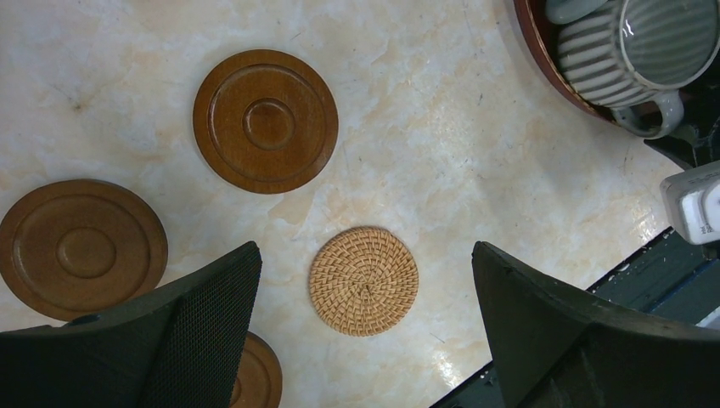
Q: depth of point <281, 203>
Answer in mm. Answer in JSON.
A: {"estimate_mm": 304}
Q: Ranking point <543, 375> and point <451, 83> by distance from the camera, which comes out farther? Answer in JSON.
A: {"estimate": "point <451, 83>"}
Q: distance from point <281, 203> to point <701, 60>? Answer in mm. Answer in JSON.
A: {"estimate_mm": 343}
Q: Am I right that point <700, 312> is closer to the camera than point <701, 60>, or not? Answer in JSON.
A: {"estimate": false}
